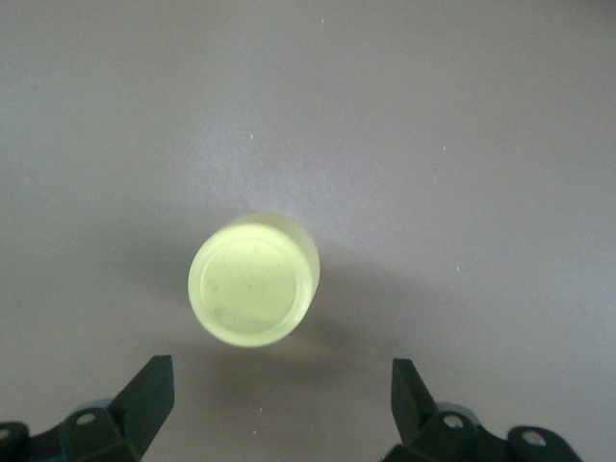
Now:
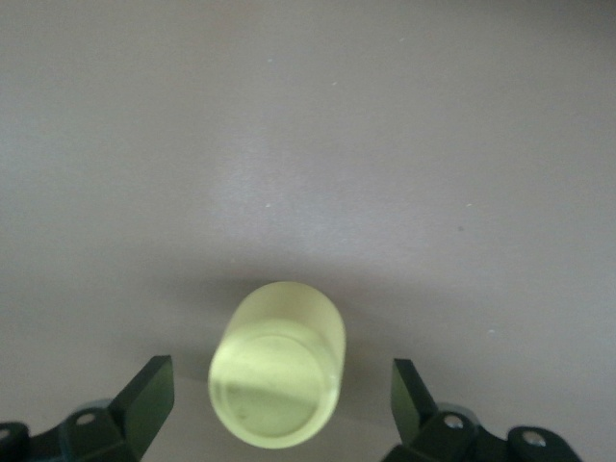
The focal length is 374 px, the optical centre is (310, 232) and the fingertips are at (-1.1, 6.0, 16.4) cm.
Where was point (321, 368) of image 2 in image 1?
[298, 270]
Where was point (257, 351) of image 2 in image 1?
[236, 253]
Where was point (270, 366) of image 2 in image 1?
[247, 268]
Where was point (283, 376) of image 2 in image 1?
[260, 278]
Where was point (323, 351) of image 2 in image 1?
[300, 256]
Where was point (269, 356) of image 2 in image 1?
[247, 258]
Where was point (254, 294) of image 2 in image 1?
[236, 218]
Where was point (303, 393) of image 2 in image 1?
[279, 294]
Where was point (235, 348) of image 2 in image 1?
[215, 249]
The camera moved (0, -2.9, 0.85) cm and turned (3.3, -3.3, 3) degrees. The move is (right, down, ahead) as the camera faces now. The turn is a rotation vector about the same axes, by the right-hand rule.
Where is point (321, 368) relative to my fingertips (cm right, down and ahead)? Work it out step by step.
Same point in image 1: (298, 270)
Lens distortion: small
With the camera's turn undone = (298, 270) rotated by (-3.3, 3.3, -3) degrees = (322, 292)
Parallax in y = 292 - 368 = -76 px
Pixels from centre = 292 - 232 = 60 px
Depth = (focal length × move down - pixels from centre × move ahead) / parallax = (374 × (-2.9) - 60 × 0.85) / (-76) = (-1084.6 - 51) / (-76) = -1135.6 / (-76) = 14.9 cm
Right of the camera = (x - centre x) × depth / focal length = (321 - 310) × 14.9 / 374 = 0.4 cm
Down from the camera = (y - centre y) × depth / focal length = (368 - 232) × 14.9 / 374 = 5.4 cm
Offset = (right, down, depth) - fingertips = (0.4, 5.4, 14.9) - (-1.1, 6.0, 16.4) = (1.5, -0.6, -1.5) cm
Between the fingers? yes
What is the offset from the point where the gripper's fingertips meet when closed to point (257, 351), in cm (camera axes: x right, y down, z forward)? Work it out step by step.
Same point in image 1: (236, 253)
Lens distortion: small
With the camera's turn undone = (236, 253) rotated by (-3.3, 3.3, -3) degrees = (260, 278)
Parallax in y = 278 - 351 = -73 px
Pixels from centre = 278 - 232 = 46 px
Depth = (focal length × move down - pixels from centre × move ahead) / parallax = (374 × (-2.9) - 46 × 0.85) / (-73) = (-1084.6 - 39.1) / (-73) = -1123.7 / (-73) = 15.4 cm
Right of the camera = (x - centre x) × depth / focal length = (257 - 310) × 15.4 / 374 = -2.2 cm
Down from the camera = (y - centre y) × depth / focal length = (351 - 232) × 15.4 / 374 = 4.9 cm
Offset = (right, down, depth) - fingertips = (-2.2, 4.9, 15.4) - (-1.1, 6.0, 16.4) = (-1.1, -1.1, -1.0) cm
Between the fingers? maybe
